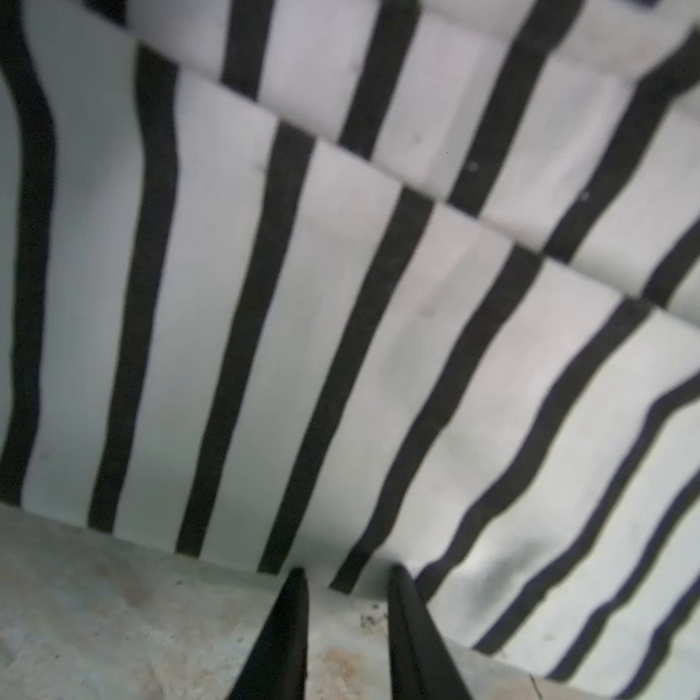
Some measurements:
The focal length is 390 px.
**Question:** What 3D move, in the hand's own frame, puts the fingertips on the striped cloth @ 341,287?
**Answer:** Right: 0.1 cm, up: 6.7 cm, forward: 0.7 cm

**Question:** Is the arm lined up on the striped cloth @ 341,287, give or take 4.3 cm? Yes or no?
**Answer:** No

